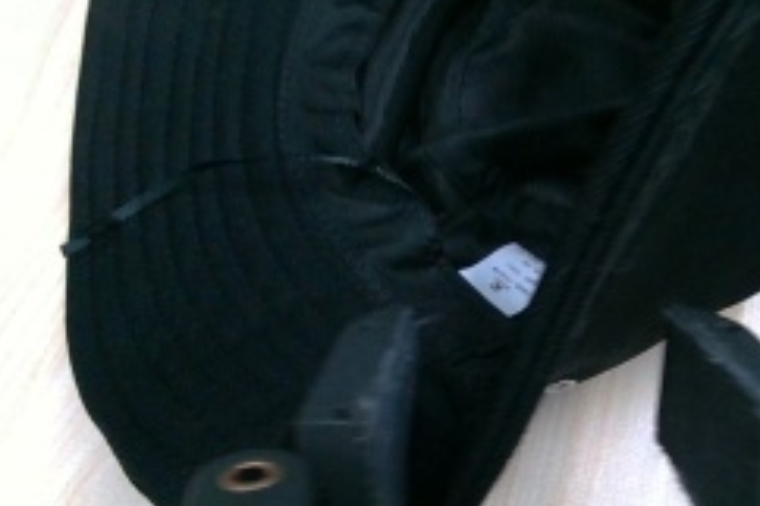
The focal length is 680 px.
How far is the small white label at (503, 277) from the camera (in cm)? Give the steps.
Physical size ≈ 2.1 cm
Edge pixels: (483, 298), (530, 251)
Apparent size = √((530 − 483)² + (298 − 251)²) = 66 px
Distance = focal length × physical size / apparent size = 680 × 2.1 / 66 = 21.6 cm
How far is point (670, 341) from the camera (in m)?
0.10
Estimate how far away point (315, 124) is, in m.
0.23
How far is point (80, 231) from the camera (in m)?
0.22
